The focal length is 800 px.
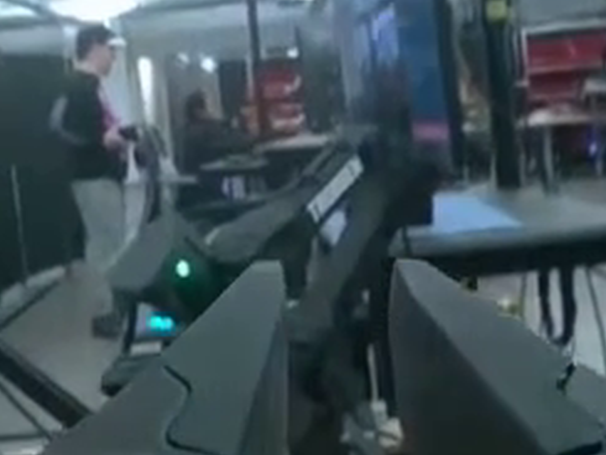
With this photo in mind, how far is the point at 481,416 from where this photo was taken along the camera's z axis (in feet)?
0.25

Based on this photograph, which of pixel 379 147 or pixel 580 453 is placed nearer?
pixel 580 453

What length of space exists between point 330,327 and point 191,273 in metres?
0.16

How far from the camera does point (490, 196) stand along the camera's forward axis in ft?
4.85

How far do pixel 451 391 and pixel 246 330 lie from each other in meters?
0.02

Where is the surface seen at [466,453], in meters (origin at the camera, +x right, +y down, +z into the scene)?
(0.016, 0.022, 0.081)

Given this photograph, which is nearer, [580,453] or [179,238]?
[580,453]

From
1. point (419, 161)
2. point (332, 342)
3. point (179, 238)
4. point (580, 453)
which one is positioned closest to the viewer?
point (580, 453)

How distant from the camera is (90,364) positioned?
137.28 inches

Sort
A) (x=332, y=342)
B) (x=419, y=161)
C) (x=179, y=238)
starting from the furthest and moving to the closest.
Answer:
1. (x=419, y=161)
2. (x=332, y=342)
3. (x=179, y=238)

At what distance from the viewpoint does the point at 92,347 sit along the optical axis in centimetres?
370.9

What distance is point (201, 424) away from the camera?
6.4cm

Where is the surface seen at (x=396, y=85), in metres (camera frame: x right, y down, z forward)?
(0.143, -0.220, 1.232)

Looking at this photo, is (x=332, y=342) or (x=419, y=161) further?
(x=419, y=161)

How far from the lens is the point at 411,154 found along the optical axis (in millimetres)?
855

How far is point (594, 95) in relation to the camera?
517.1cm

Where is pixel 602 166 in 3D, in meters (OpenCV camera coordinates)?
(1.921, -0.399, 5.255)

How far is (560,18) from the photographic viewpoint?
5.07 m

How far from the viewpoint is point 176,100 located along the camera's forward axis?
4543 mm

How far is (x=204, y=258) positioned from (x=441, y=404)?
1.827ft

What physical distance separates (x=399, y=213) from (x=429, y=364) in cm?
75.2

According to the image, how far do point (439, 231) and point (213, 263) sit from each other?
0.63 metres

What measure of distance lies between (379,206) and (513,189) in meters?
0.82
